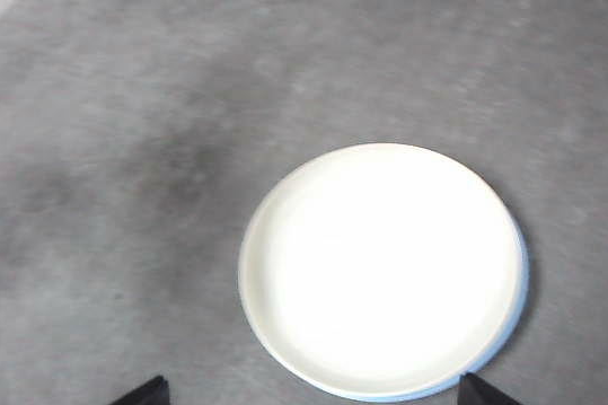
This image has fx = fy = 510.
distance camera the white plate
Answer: 40.2 cm from the camera.
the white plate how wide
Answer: That'd be about 21.7 cm.
